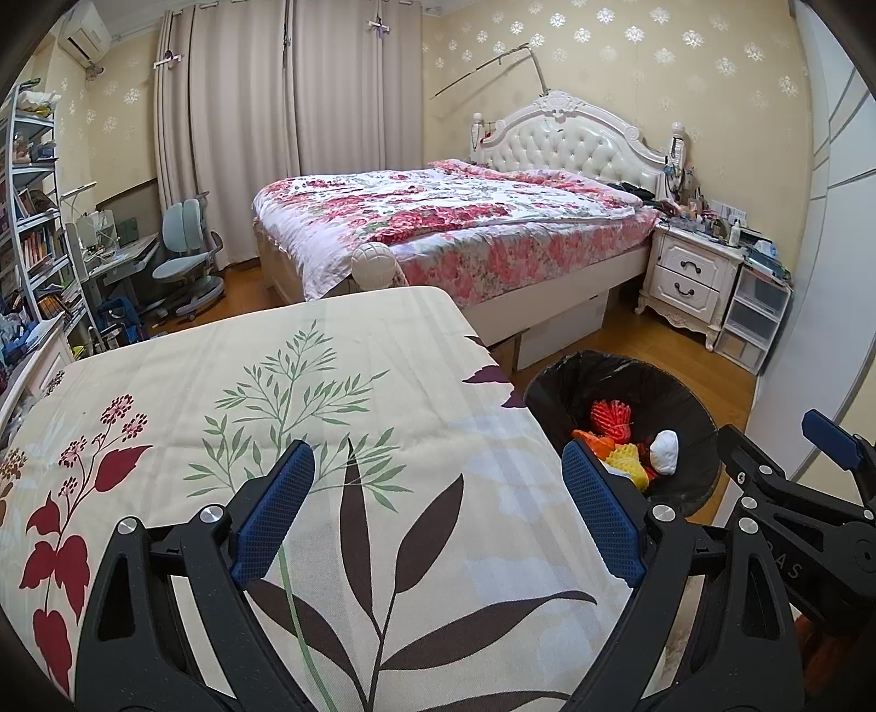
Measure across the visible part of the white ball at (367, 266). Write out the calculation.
Actual size ≈ 9.0 cm
Edges: (351, 266), (396, 266)
Apparent size = 396 - 351 = 45 px
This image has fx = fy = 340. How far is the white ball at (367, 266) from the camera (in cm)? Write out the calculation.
Depth = focal length * actual size / apparent size = 340 * 9.0 / 45 = 68.0 cm
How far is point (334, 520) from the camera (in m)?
0.189
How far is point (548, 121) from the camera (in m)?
2.007
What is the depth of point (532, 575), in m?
0.161
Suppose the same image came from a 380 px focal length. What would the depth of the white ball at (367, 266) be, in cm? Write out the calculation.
Depth = focal length * actual size / apparent size = 380 * 9.0 / 45 = 76.0 cm
